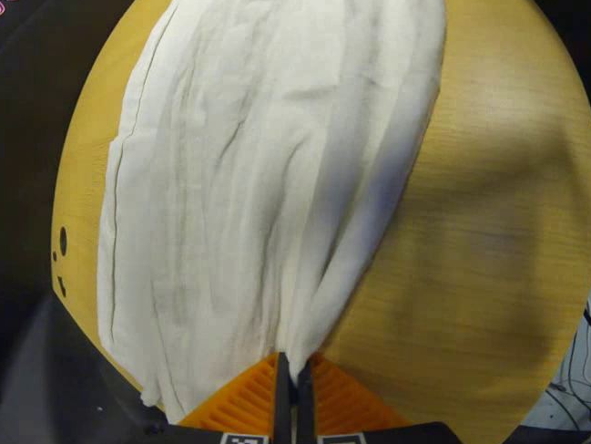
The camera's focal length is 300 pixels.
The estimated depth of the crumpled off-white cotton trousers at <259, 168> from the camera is fifteen centimetres.
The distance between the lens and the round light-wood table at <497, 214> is ten centimetres.
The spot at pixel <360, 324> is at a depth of twelve centimetres.
